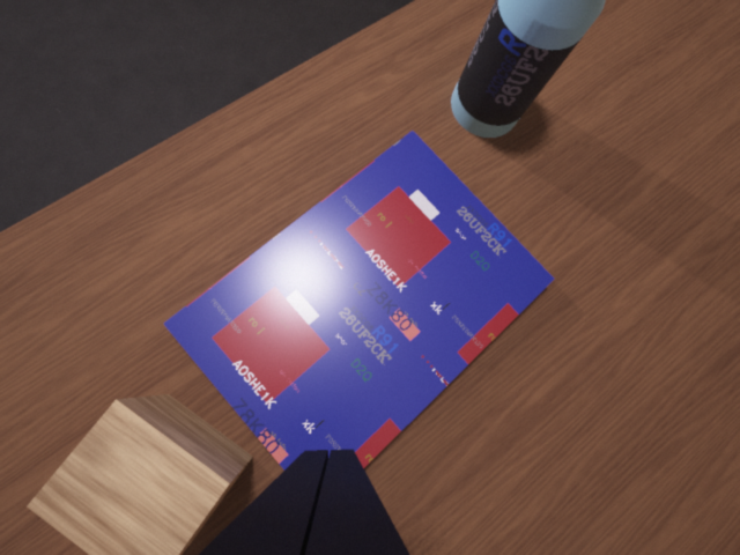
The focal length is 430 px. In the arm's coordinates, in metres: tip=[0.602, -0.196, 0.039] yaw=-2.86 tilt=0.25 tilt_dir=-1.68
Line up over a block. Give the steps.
Block: pixel (141, 480)
Going straight down, the gripper lands at: (325, 422)
Error right in the image ≈ -0.074 m
Error up in the image ≈ -0.015 m
Image right, in the arm's axes = (cos(yaw), sin(yaw)) = (cos(-2.86), sin(-2.86)) = (-0.961, -0.278)
Image up, in the arm's axes = (-sin(yaw), cos(yaw)) = (0.278, -0.961)
Move = error right × image right + error up × image up = -0.074 × (-0.961, -0.278) + (-0.015) × (0.278, -0.961) = (0.067, 0.035) m
Goal = tip + move = (0.602, -0.196) + (0.067, 0.035) = (0.669, -0.161) m
Length of the move = √(0.067² + 0.035²) = 0.076 m
Lined up before the move (within 0.02 m)? 0.076 ≥ 0.02, so no
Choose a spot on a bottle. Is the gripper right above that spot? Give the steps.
Bottle: pixel (517, 60)
Going straight down, the gripper lands at: (325, 422)
Error right in the image ≈ 0.101 m
Error up in the image ≈ 0.188 m
Image right, in the arm's axes = (cos(yaw), sin(yaw)) = (cos(-2.86), sin(-2.86)) = (-0.961, -0.278)
Image up, in the arm's axes = (-sin(yaw), cos(yaw)) = (0.278, -0.961)
Move = error right × image right + error up × image up = 0.101 × (-0.961, -0.278) + 0.188 × (0.278, -0.961) = (-0.045, -0.209) m
Goal = tip + move = (0.602, -0.196) + (-0.045, -0.209) = (0.557, -0.405) m
Length of the move = √((-0.045)² + (-0.209)²) = 0.214 m
Lined up (within 0.02 m)? 0.214 ≥ 0.02, so no
